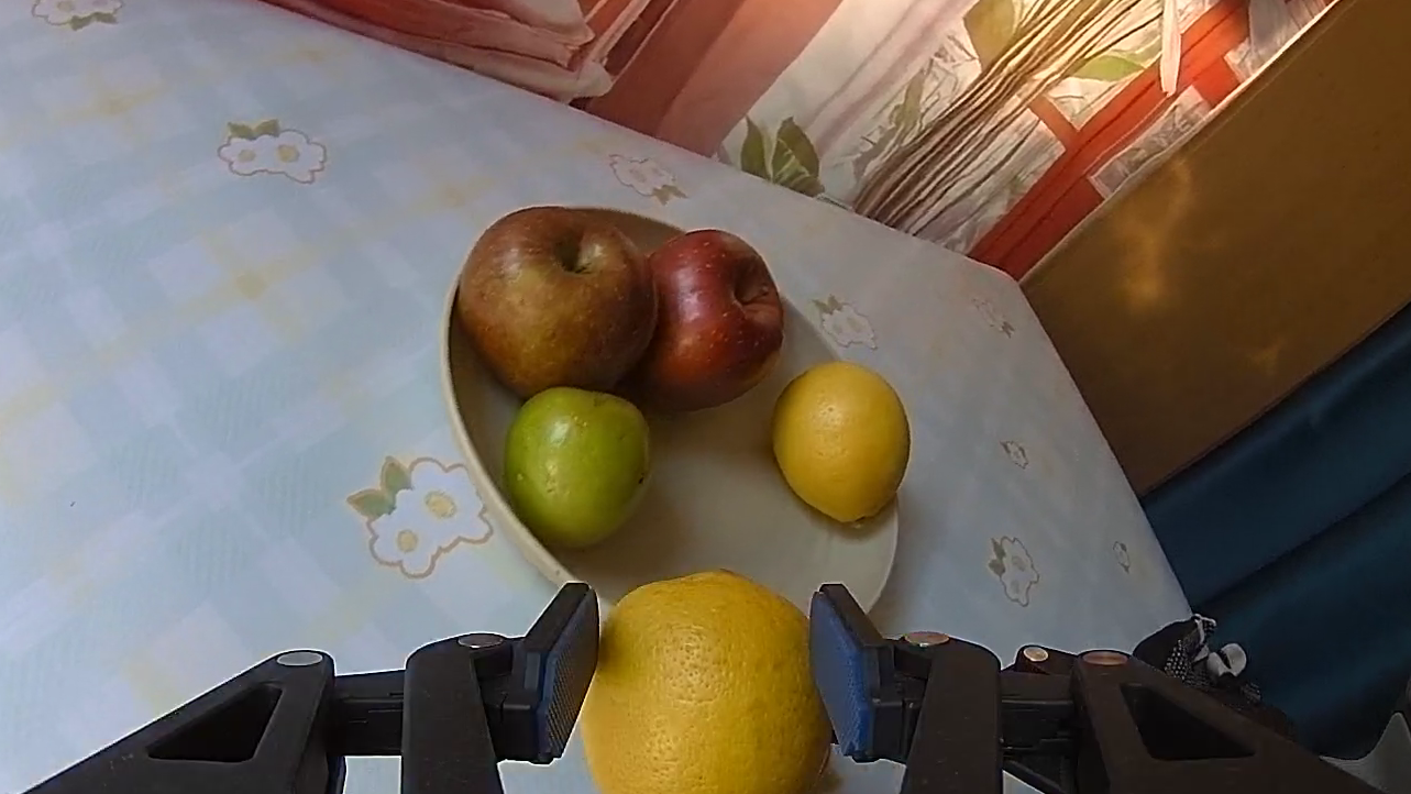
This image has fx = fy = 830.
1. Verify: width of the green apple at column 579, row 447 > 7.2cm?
No.
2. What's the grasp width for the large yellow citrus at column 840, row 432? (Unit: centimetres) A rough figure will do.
Side to side, the width of the large yellow citrus at column 840, row 432 is about 6cm.
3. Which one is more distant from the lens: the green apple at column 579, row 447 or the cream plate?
Checking the green apple at column 579, row 447 against the cream plate, the farther from the camera turns out to be the cream plate.
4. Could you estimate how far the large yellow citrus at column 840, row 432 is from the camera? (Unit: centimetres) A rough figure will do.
From the viewpoint of this photo, the large yellow citrus at column 840, row 432 is 31cm away.
